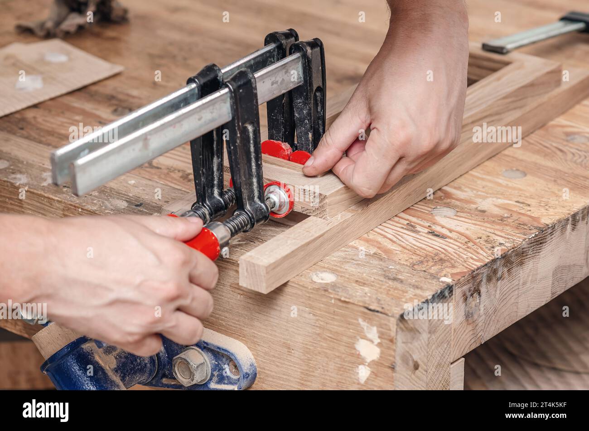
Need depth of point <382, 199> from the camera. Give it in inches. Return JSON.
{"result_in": 36.6}
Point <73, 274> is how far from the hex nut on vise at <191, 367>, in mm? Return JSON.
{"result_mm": 176}
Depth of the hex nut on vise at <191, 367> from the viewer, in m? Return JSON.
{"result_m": 0.905}
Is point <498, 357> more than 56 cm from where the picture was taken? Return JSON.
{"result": true}
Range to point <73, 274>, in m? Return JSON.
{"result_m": 0.763}
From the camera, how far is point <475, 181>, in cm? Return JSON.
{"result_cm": 101.7}
